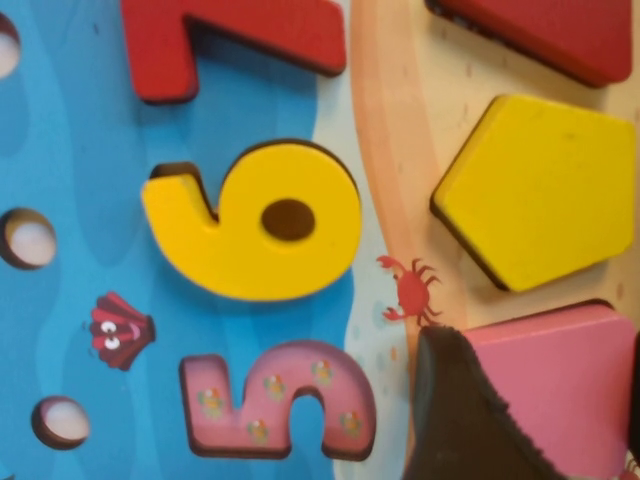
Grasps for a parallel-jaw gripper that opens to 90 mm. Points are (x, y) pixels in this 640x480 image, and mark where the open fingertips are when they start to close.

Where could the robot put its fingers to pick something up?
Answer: [[137, 286], [400, 160]]

